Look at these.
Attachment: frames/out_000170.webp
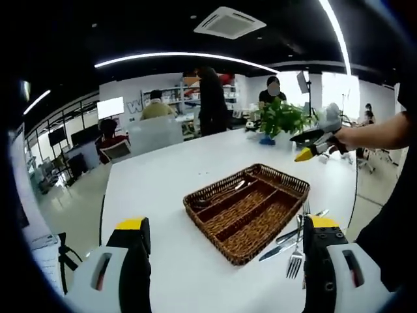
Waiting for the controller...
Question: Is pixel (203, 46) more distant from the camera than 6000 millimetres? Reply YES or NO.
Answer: NO

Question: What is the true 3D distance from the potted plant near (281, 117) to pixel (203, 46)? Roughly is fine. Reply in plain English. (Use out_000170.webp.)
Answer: ~4130 millimetres

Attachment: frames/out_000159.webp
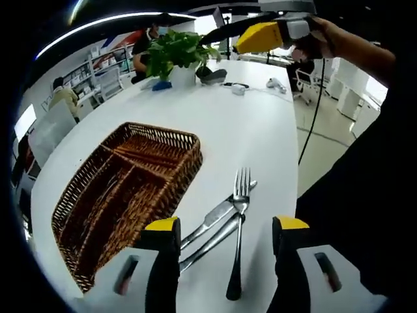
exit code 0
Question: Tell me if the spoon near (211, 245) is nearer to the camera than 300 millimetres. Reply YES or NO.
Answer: YES

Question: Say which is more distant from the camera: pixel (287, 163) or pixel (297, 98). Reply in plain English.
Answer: Probably pixel (297, 98).

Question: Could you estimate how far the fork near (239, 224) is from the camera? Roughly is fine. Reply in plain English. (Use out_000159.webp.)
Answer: Roughly 182 millimetres from the viewpoint.

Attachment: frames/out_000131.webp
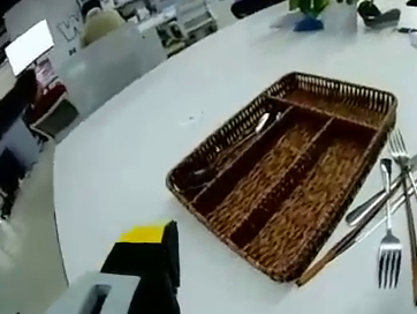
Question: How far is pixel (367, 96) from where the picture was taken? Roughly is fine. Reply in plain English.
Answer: Maybe 361 millimetres.

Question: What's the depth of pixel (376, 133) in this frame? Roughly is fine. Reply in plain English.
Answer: Looks like 283 millimetres.

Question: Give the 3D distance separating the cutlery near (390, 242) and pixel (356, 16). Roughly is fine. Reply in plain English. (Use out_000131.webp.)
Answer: approx 801 millimetres

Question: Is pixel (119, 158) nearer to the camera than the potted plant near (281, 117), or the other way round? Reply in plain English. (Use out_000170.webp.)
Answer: The potted plant near (281, 117) is the nearer one.

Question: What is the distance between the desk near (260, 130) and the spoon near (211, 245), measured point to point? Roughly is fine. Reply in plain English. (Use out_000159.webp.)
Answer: About 280 millimetres, straight-line.

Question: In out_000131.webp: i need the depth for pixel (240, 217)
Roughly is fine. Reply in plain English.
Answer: 350 millimetres or so.

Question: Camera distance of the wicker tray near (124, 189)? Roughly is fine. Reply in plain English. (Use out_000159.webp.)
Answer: I'd estimate 184 millimetres.

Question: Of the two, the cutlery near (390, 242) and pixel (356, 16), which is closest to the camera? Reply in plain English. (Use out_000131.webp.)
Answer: Going with the cutlery near (390, 242).

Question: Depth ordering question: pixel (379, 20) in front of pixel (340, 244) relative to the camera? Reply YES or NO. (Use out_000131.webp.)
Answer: NO

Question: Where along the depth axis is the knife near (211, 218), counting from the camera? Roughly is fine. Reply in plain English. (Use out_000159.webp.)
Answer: Estimated at 188 millimetres.

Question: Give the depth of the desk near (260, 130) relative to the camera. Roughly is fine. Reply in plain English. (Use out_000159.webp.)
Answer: That's 333 millimetres.

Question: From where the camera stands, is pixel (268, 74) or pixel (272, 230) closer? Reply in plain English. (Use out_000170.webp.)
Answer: Should be pixel (272, 230).

